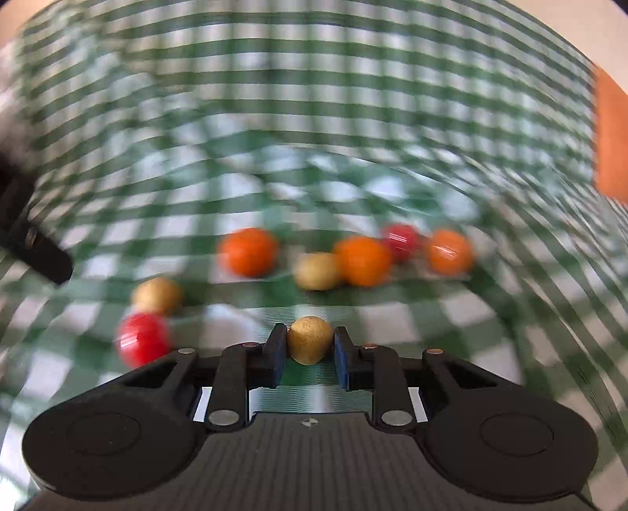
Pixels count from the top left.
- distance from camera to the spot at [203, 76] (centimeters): 34.6
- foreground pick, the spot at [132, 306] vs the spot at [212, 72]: spot at [132, 306]
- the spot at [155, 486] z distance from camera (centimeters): 3.4
